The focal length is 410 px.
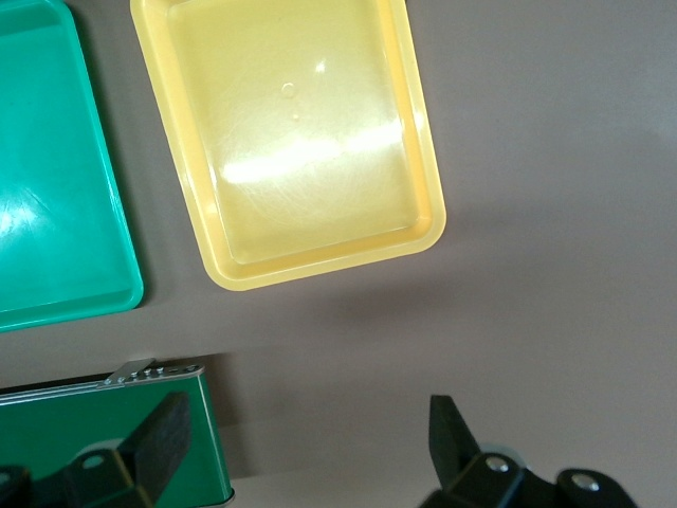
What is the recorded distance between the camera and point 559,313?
47.0cm

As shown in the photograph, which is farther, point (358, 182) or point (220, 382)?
point (220, 382)

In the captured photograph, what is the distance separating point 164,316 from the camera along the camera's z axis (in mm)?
487

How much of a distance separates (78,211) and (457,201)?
430 mm

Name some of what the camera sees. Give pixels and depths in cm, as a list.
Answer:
- shallow yellow plastic tray (296, 148): 44.6 cm

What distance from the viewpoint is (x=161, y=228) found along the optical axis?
1.536ft

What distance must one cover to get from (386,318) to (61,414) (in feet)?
1.209

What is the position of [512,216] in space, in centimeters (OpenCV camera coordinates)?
(19.0, -4.4, 45.2)

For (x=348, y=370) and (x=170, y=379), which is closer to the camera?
(x=170, y=379)

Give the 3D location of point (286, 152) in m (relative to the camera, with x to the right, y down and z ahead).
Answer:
(-0.060, -0.113, 0.448)

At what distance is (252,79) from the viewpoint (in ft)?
1.429

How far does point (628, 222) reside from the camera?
1.474 ft

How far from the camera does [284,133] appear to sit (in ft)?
1.457

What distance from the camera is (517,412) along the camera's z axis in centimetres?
49.2

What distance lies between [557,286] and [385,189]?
0.741ft

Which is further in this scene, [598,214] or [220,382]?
[220,382]

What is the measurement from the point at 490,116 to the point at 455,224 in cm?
12.0

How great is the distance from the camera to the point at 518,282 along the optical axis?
1.525 feet
